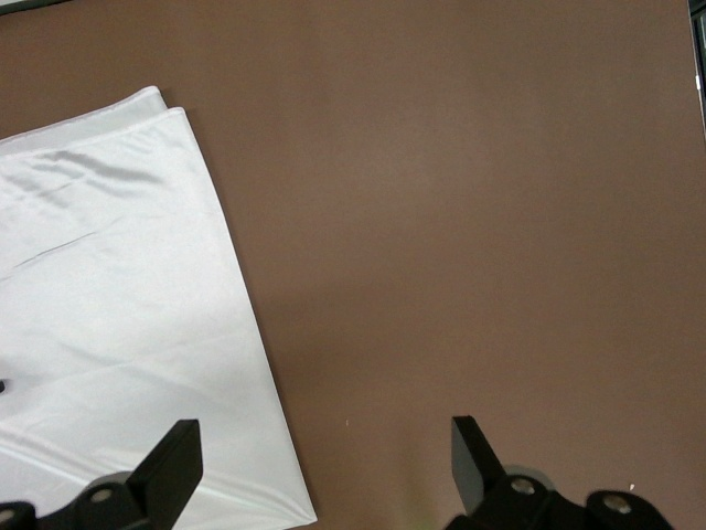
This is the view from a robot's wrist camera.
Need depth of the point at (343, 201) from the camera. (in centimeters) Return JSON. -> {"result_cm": 64}
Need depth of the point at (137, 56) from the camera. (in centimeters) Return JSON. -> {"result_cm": 61}
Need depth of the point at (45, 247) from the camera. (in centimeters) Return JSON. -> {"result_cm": 64}
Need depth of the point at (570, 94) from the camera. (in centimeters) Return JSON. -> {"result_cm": 63}
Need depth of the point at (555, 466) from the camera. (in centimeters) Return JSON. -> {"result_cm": 70}
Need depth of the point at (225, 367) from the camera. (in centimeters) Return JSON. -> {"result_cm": 66}
